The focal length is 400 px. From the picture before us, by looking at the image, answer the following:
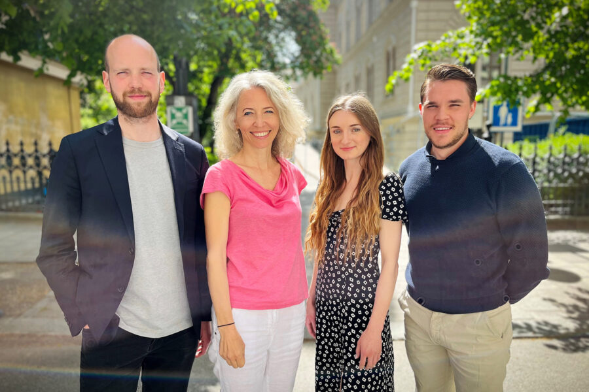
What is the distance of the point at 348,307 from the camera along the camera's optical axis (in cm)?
218

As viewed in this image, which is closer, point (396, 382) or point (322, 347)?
point (322, 347)

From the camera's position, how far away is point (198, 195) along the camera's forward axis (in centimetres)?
220

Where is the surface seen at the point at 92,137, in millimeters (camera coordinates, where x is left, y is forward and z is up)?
(1002, 1978, 291)

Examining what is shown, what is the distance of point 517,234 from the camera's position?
2.05 metres

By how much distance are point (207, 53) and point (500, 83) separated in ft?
18.4

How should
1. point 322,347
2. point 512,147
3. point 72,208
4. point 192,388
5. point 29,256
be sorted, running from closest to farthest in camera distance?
point 72,208
point 322,347
point 192,388
point 29,256
point 512,147

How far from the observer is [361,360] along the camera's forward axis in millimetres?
2107

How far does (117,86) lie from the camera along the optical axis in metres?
2.00

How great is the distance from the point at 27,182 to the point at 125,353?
12216mm

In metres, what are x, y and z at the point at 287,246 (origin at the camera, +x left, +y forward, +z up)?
(0.04, 2.11, -0.27)

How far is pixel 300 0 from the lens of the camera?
15523 mm

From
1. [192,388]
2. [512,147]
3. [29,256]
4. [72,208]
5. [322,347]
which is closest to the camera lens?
[72,208]

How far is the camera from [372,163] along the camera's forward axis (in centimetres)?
224

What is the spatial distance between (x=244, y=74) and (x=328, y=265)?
1163mm

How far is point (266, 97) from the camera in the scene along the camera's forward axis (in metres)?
2.16

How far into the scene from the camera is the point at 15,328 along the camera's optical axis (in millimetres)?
4164

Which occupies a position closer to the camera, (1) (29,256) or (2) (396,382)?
(2) (396,382)

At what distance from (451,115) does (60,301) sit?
221 cm

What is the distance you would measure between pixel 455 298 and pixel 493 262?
0.92ft

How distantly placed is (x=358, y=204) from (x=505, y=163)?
788 millimetres

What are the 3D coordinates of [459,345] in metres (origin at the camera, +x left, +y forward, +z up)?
(-0.89, 2.15, -0.81)
